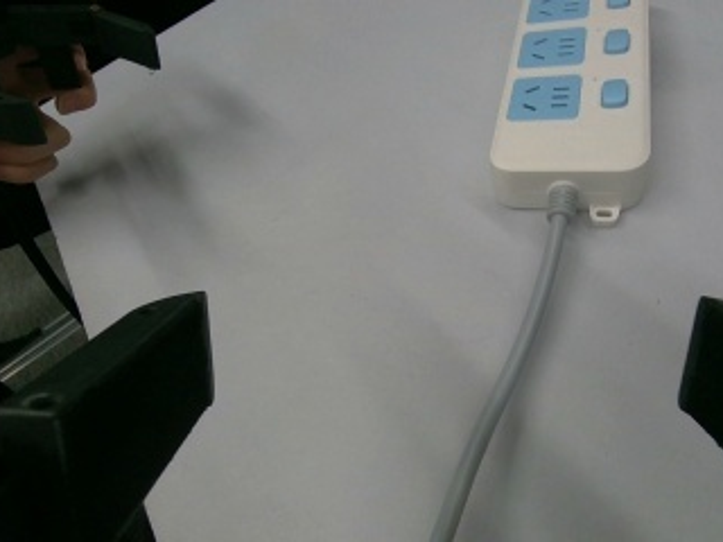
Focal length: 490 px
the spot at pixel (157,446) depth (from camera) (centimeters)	8
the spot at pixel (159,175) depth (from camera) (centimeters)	37
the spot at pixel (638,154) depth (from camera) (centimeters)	20
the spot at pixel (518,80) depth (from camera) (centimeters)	26
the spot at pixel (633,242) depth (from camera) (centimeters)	21
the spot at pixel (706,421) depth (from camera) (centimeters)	8
